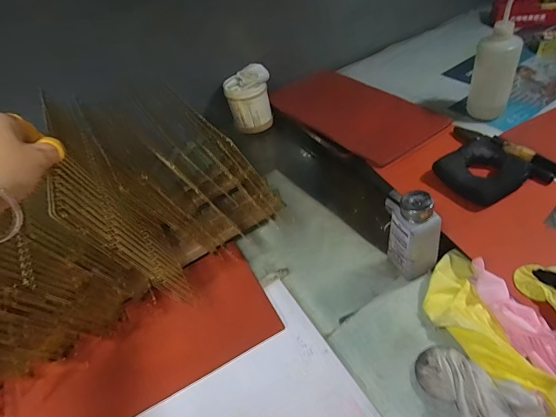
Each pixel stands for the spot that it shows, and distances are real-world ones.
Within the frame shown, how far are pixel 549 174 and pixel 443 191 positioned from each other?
168mm

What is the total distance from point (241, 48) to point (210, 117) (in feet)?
0.592

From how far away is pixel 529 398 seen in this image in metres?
0.318

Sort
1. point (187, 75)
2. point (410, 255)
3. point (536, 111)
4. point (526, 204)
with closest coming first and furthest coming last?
point (410, 255)
point (526, 204)
point (536, 111)
point (187, 75)

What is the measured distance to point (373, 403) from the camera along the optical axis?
0.384 meters

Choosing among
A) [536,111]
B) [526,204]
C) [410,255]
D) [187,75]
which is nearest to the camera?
[410,255]

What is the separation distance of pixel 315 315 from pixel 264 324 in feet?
0.234

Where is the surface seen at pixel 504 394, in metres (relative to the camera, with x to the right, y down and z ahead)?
(0.234, 0.192, 0.329)

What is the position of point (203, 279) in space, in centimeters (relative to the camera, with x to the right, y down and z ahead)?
(-11.1, 11.1, 55.5)

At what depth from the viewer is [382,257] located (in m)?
0.534

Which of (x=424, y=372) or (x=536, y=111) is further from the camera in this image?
(x=536, y=111)

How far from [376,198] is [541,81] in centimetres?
51.1

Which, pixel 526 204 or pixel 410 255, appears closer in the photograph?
pixel 410 255

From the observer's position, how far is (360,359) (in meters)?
0.425

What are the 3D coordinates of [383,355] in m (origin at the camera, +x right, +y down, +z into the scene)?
(0.134, 0.186, 0.423)

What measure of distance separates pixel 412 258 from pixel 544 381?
0.193 metres

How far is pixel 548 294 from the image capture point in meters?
0.378

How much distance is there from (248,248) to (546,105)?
2.197ft

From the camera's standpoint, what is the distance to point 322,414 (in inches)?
15.08

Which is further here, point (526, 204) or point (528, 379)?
point (526, 204)

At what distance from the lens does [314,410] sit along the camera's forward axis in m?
0.388

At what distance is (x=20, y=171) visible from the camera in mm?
293

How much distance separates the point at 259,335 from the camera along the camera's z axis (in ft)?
1.559
